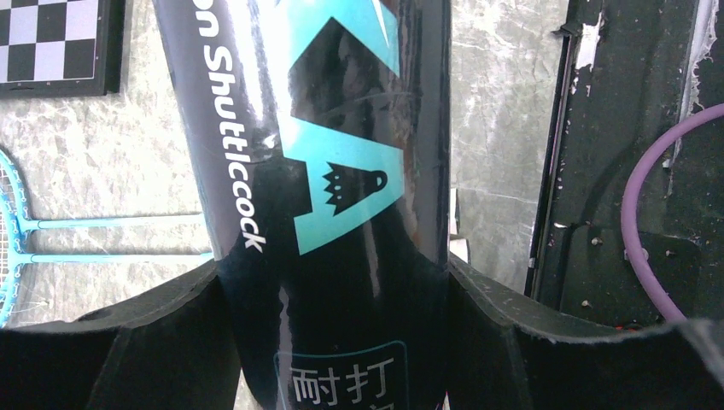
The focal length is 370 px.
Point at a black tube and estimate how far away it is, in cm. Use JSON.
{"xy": [310, 79], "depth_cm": 6.2}
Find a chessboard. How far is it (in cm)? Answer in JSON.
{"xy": [61, 34], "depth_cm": 33.6}
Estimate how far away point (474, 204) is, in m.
0.26
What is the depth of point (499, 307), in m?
0.09
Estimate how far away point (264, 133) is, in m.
0.07
